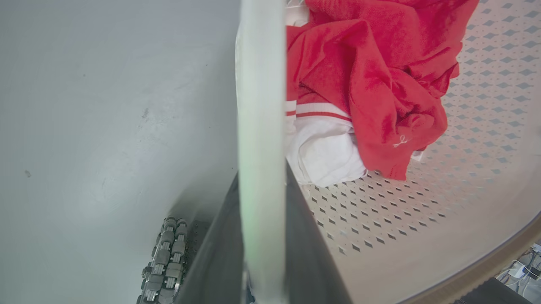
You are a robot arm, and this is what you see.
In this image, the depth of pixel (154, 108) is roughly 0.391 m.
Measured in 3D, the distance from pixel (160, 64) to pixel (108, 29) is 0.098 m.
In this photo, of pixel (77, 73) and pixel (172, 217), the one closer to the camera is pixel (77, 73).
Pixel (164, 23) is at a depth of 0.360 m.
